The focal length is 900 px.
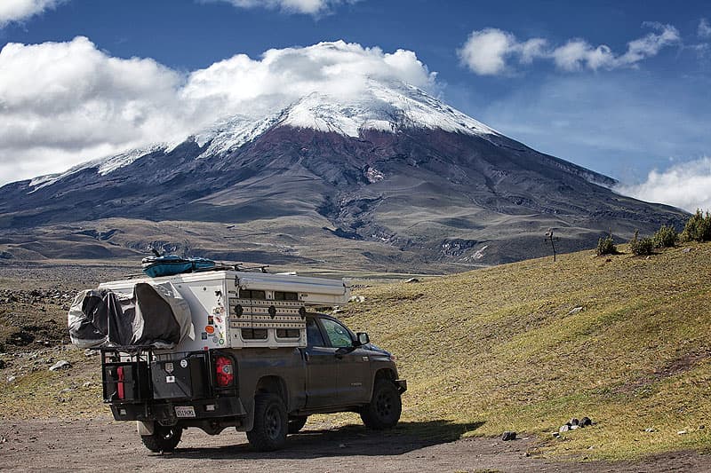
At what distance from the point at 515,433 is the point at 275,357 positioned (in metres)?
4.38

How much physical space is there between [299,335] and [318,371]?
2.69 ft

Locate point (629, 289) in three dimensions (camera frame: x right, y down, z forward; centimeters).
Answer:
(853, 166, 2784)

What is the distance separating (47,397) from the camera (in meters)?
26.5

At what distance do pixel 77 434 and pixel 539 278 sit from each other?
21.7m

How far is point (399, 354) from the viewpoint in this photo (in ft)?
94.5

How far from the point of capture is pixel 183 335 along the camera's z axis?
14.9 metres

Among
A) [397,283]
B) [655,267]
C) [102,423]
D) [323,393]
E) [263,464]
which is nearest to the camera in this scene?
[263,464]

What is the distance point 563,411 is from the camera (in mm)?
17109

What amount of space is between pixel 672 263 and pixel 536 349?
11.2m

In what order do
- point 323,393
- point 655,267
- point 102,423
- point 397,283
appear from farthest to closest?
point 397,283, point 655,267, point 102,423, point 323,393

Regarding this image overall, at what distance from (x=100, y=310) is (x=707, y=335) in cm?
1285

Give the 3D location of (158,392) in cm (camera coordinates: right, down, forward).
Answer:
(-329, 261, 1495)

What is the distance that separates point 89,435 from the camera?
19.3m

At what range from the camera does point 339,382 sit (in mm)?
17312

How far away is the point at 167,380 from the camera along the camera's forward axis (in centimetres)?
1488

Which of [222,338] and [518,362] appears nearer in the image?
[222,338]

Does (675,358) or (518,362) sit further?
(518,362)

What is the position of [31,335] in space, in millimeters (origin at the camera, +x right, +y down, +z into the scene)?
(-13318, 4092, 36812)

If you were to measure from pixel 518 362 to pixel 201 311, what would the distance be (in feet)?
33.3

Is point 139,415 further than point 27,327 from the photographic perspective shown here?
No

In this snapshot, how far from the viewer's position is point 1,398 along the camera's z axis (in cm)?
2677

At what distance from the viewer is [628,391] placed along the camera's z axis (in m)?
17.3
